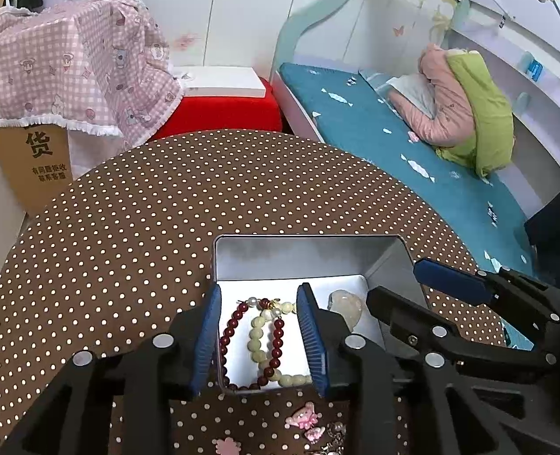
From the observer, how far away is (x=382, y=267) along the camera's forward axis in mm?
224

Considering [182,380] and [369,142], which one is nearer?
[182,380]

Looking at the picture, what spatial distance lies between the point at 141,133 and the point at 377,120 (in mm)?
1062

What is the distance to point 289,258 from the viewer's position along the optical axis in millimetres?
197

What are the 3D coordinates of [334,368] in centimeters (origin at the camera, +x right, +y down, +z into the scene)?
(1.6, 4.0, 6.9)

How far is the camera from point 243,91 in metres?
1.116

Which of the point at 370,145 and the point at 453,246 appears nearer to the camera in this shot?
the point at 453,246

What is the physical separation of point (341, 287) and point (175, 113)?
1.106 metres

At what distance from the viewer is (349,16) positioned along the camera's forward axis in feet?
3.734

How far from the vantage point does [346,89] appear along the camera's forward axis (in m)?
1.277

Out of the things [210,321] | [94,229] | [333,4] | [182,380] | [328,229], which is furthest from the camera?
[333,4]

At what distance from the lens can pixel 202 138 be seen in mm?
324

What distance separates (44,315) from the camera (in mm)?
151

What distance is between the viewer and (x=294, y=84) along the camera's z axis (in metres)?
1.176

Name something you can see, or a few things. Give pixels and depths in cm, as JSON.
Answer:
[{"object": "tin", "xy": [303, 247], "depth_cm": 18.7}, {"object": "table", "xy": [125, 225], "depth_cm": 22.5}, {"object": "worktop", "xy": [125, 247], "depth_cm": 21.2}]

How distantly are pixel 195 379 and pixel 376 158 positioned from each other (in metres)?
0.981

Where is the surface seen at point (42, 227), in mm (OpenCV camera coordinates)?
(-237, 2, 194)

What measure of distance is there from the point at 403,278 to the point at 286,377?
0.116 meters
